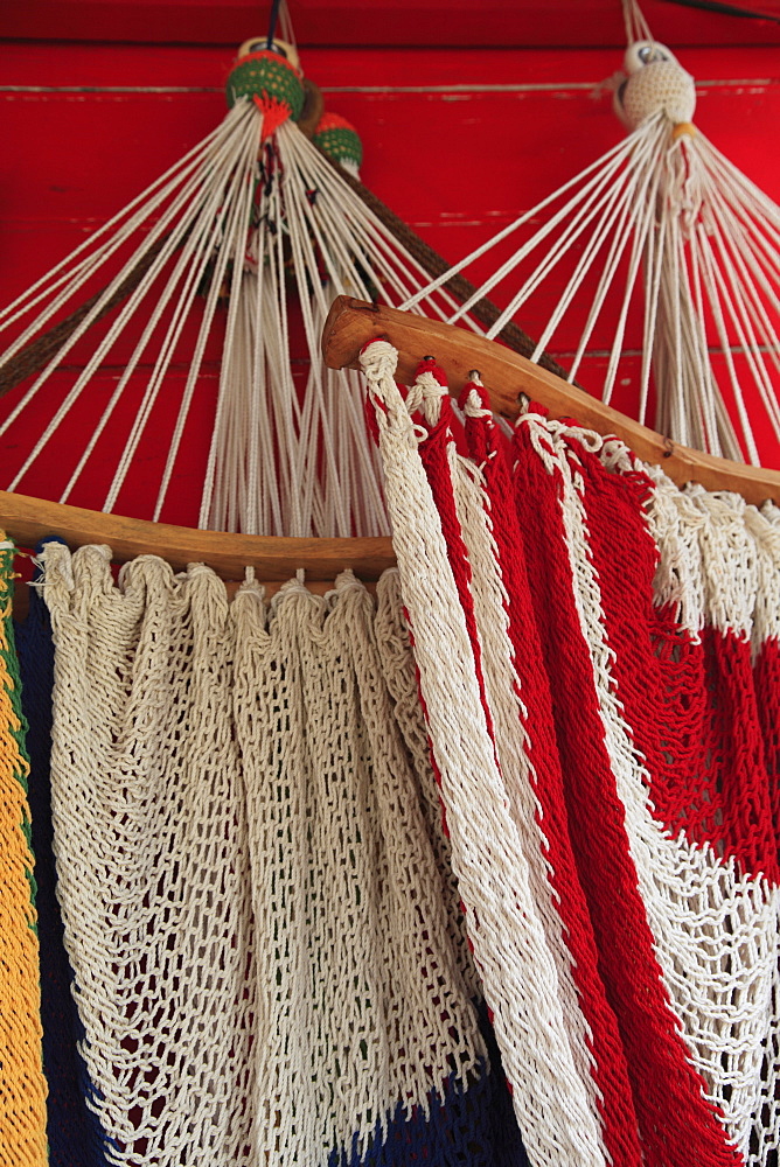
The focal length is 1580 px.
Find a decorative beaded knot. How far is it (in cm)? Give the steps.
Position in the image: (267, 88)
Edges: (239, 57), (296, 119)
Span in pixels = √((296 − 239)² + (119 − 57)²) = 84 px
Real span ≈ 6.4 cm
Depth = focal length × real span / span in pixels = 1580 × 6.4 / 84 = 120.4 cm
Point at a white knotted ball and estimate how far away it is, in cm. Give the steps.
Position in the image: (654, 86)
Edges: (635, 42), (675, 124)
Span in pixels = √((675 − 635)² + (124 − 42)²) = 91 px
Real span ≈ 7.1 cm
Depth = focal length × real span / span in pixels = 1580 × 7.1 / 91 = 123.3 cm
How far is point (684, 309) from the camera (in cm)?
124.3
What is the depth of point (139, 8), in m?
1.322
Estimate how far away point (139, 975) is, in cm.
89.2
